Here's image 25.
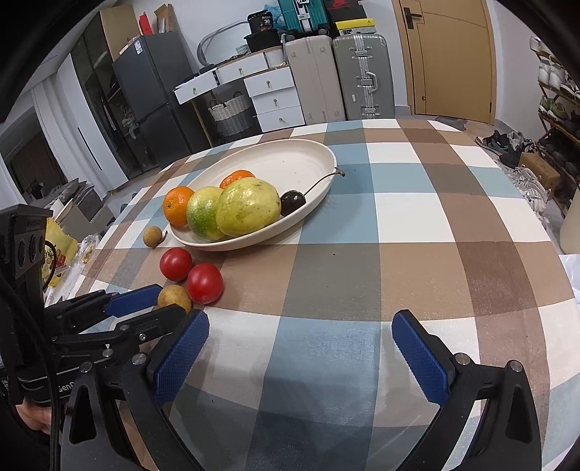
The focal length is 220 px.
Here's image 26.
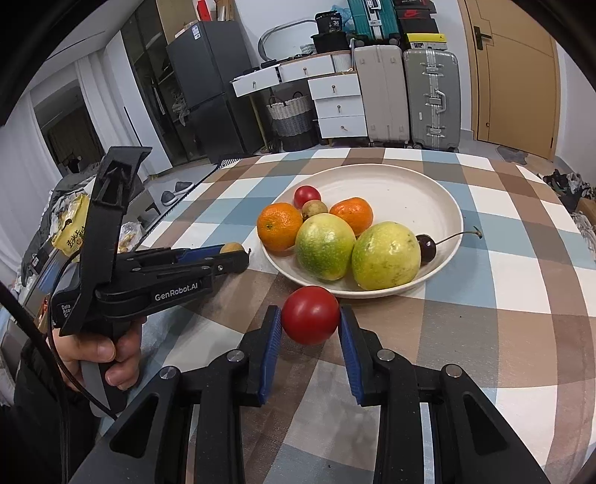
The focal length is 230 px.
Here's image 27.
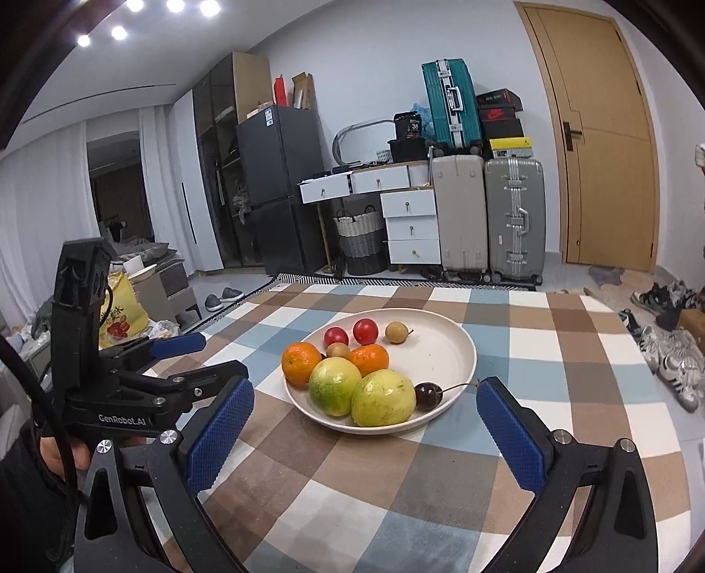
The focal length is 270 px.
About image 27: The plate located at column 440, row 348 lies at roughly 32.2 centimeters from the camera.
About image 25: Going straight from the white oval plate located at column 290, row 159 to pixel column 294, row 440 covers 32.1 centimeters.
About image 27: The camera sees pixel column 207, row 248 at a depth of 352.4 centimeters.
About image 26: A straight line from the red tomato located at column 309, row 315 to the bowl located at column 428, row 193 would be 22.3 centimeters long.
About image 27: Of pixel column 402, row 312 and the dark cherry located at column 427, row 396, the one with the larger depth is pixel column 402, row 312.
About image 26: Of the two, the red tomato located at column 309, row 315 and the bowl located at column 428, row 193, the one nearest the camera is the red tomato.
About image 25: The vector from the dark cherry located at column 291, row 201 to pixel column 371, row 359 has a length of 15.0 centimeters.
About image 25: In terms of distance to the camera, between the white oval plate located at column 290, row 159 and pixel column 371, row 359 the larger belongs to the white oval plate located at column 290, row 159.
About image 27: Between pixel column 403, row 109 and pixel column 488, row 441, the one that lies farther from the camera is pixel column 403, row 109.
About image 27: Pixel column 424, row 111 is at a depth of 183.3 centimeters.
